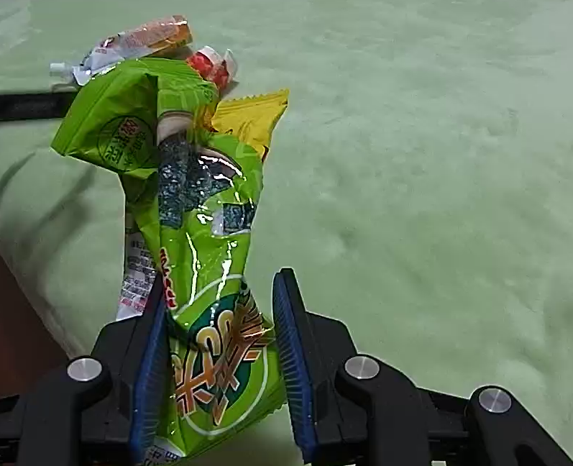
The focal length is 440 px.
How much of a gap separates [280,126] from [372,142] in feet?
0.24

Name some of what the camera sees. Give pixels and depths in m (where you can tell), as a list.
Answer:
- crumpled green snack bag [200, 241]: 0.122 m
- yellow wrapper [254, 115]

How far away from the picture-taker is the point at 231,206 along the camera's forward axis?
0.13 meters

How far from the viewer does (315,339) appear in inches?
3.67

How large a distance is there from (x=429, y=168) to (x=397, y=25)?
0.895 feet

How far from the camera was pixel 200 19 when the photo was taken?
54.4 centimetres

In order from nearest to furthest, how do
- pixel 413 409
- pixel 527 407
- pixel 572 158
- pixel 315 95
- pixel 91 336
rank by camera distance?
pixel 413 409
pixel 527 407
pixel 91 336
pixel 572 158
pixel 315 95

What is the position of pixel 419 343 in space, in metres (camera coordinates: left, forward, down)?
(-0.067, 0.212, 0.056)

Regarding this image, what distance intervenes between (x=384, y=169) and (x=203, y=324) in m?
0.22

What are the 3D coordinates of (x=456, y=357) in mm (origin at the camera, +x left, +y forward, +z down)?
(-85, 204, 63)

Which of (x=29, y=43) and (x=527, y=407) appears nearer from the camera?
(x=527, y=407)

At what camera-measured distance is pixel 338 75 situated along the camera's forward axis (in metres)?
0.40

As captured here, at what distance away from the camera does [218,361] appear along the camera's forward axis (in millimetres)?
113

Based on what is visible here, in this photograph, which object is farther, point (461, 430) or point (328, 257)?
point (328, 257)

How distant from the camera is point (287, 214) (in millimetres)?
279

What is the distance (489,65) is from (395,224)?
26.0 cm

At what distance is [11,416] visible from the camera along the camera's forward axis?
0.218 ft

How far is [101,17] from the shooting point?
616mm
